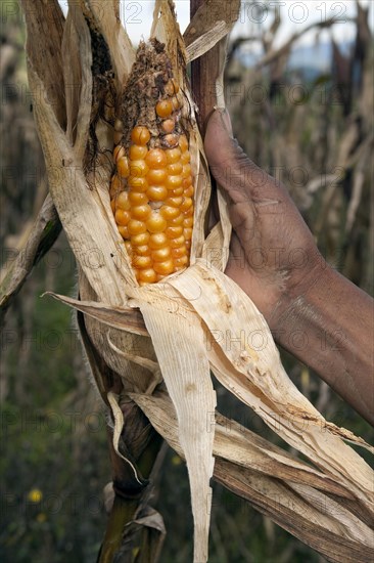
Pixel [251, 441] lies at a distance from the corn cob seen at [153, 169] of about 0.186 m.
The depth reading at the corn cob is 0.556 m.
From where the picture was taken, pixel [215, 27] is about 0.589 m away.
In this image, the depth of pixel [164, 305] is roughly 0.558 m.
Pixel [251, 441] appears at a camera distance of 0.582 m.
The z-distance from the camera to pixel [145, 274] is 0.578 m.
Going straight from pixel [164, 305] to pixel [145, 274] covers 0.030 m.
